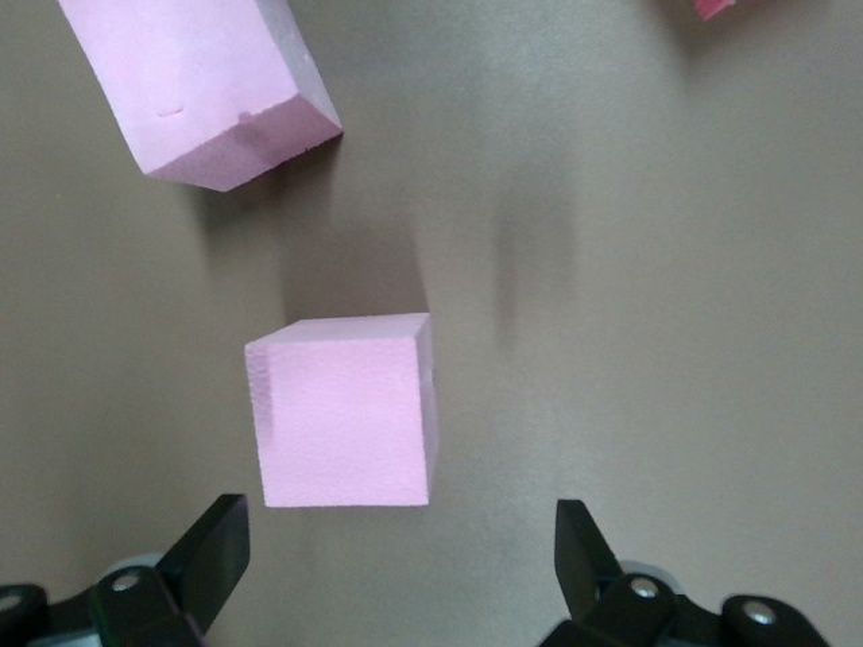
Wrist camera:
Centering the tool tip on the pink foam cube located at x=344, y=411 calls for a sideways translation of 21 mm to the left.
The vertical component of the pink foam cube located at x=344, y=411's offset from the gripper axis, in the wrist image, is 33 mm up.
The approach depth from the fingertips to the pink foam cube located at x=344, y=411 is about 16 mm.
